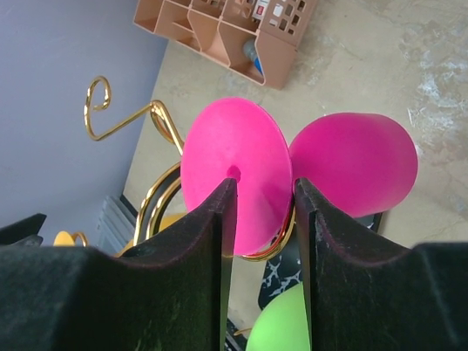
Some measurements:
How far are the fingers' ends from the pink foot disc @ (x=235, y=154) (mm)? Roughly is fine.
25

